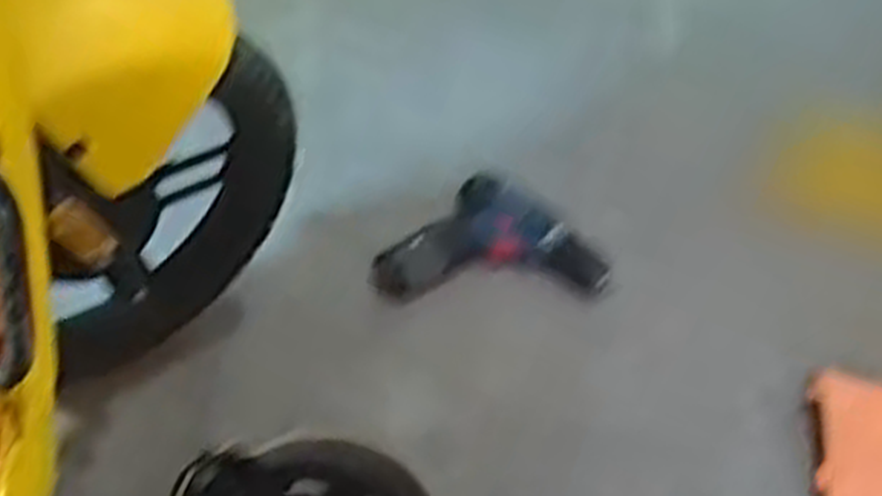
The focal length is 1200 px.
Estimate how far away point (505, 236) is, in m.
1.181
